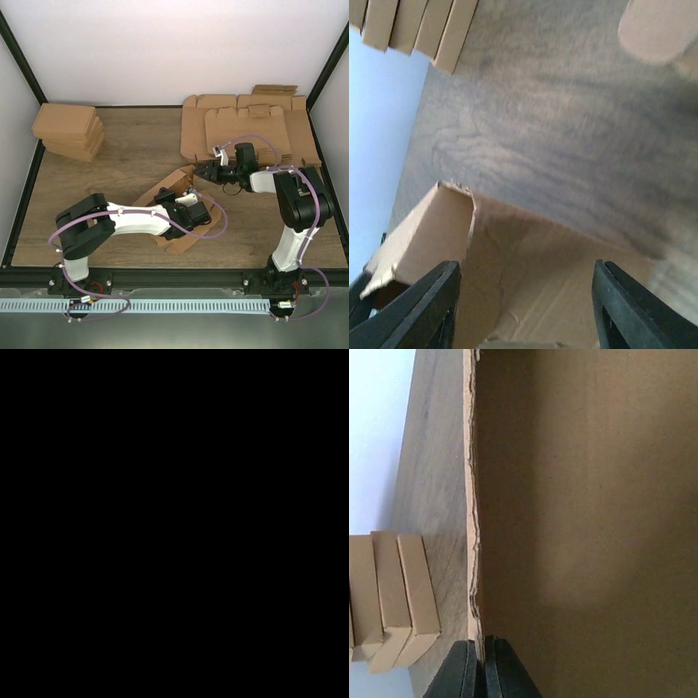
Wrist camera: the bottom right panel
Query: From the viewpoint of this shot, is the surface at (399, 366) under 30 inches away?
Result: yes
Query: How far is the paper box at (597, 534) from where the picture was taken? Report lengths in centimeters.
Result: 14 centimeters
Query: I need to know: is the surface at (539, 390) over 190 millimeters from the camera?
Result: no
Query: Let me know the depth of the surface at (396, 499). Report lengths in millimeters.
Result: 610 millimeters
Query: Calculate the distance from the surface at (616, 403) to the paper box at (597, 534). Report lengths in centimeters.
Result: 5 centimeters
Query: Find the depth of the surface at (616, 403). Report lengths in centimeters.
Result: 14 centimeters
